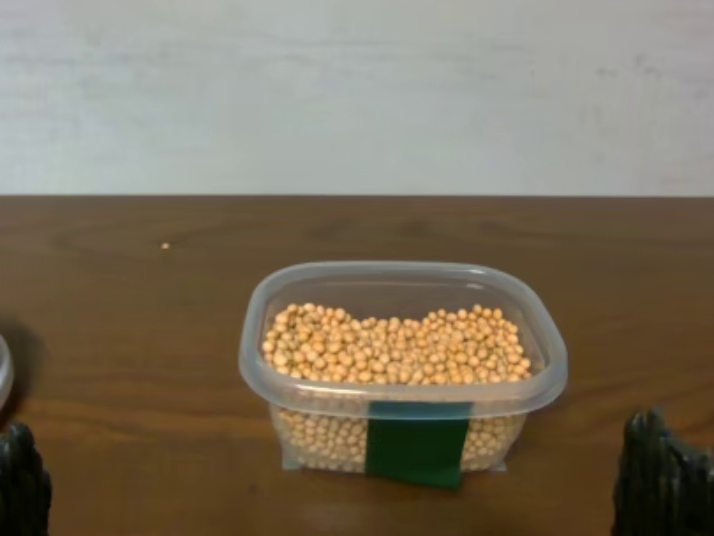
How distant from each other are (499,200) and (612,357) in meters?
0.27

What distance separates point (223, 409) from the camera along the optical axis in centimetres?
33.5

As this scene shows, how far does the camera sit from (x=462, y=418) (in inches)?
10.19

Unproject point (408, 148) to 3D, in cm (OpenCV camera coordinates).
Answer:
(5.3, -12.5, 61.2)

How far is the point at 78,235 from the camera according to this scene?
0.53 meters

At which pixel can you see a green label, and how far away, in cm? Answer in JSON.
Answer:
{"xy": [415, 446], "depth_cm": 27.7}

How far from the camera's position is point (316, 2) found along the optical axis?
0.54 metres

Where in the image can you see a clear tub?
(406, 371)

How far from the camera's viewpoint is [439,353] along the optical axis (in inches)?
11.59

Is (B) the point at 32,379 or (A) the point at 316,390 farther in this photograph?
(B) the point at 32,379

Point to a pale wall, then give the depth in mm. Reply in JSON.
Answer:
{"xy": [327, 73], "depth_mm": 567}

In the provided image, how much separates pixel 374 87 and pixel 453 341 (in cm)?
35.3

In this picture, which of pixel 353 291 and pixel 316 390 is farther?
pixel 353 291

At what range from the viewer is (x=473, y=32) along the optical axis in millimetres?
563

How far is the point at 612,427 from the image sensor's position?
339mm

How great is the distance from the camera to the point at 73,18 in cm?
52.0

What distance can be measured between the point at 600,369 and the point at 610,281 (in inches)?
5.07

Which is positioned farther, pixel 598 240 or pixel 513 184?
pixel 513 184

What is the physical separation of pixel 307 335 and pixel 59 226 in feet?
1.20

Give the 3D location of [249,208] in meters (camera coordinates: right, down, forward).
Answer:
(-0.111, -0.060, 0.585)
